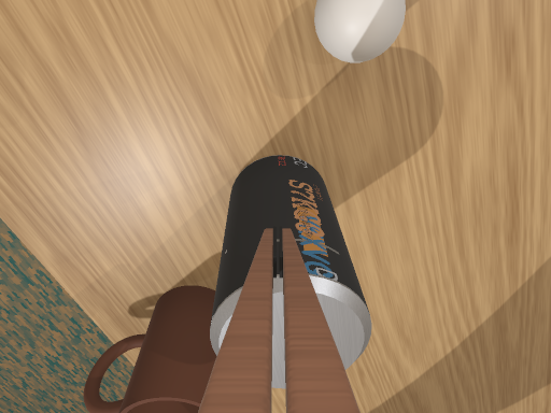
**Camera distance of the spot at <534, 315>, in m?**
0.318 metres

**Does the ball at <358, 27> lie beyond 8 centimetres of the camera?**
Yes

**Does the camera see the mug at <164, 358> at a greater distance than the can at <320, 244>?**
Yes

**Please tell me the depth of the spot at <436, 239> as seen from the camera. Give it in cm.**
27.1 centimetres

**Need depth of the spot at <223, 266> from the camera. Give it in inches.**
6.3 inches

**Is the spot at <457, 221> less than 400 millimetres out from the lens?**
Yes

